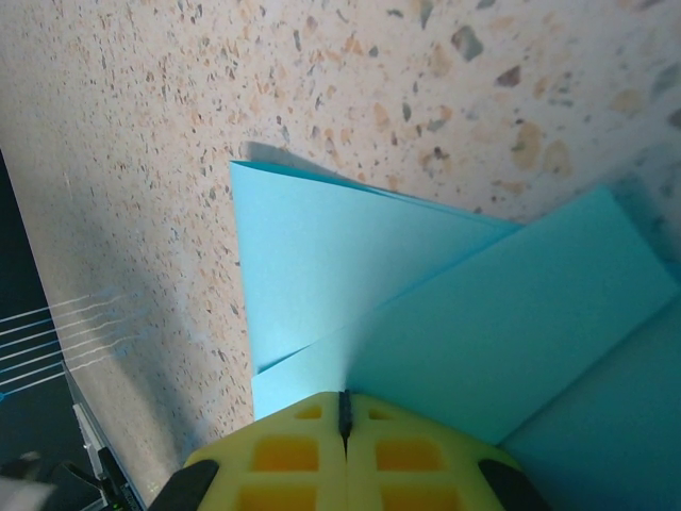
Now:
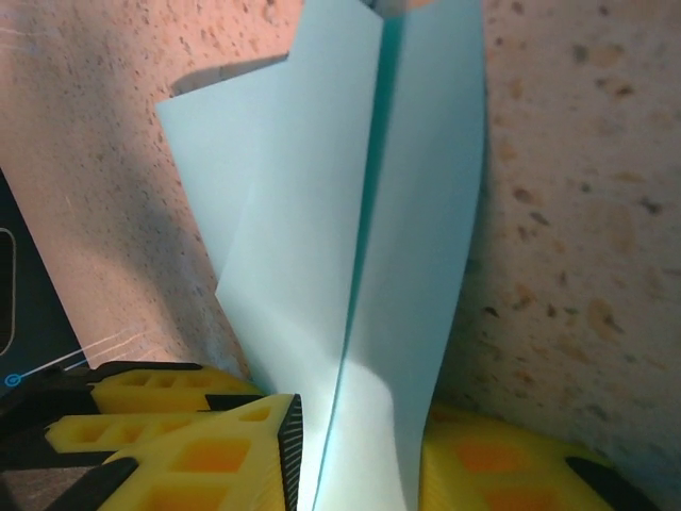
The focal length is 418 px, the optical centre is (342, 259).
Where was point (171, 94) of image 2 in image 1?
[244, 164]
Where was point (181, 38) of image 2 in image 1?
[278, 118]
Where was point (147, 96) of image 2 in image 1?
[207, 146]
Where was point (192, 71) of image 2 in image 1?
[283, 158]
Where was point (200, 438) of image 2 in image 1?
on the gripper
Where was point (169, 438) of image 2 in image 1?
on the gripper
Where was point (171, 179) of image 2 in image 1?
[216, 240]
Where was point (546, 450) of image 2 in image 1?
on the gripper
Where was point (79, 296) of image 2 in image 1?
[58, 266]
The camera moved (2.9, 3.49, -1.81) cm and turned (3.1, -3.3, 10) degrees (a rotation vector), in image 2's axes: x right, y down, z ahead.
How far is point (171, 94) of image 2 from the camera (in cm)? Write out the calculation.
In image 1: (244, 164)
Lens distortion: small
Without the rotation = (244, 164) rotated by (-3.1, 3.3, -10) degrees = (257, 204)
Parallax in y = 204 - 94 = 110 px
Pixels from centre = 204 - 259 = -55 px
Depth = (focal length · move down - pixels from centre · move ahead) / parallax = (418 · 3.49 - (-55) · (-1.81)) / 110 = (1458.82 - 99.55) / 110 = 1359.27 / 110 = 12.4 cm
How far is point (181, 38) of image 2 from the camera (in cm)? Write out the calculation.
In image 1: (278, 118)
Lens distortion: small
Without the rotation = (278, 118) rotated by (-3.1, 3.3, -10) degrees = (282, 155)
Parallax in y = 155 - 38 = 117 px
Pixels from centre = 155 - 259 = -104 px
Depth = (focal length · move down - pixels from centre · move ahead) / parallax = (418 · 3.49 - (-104) · (-1.81)) / 117 = (1458.82 - 188.24) / 117 = 1270.58 / 117 = 10.9 cm
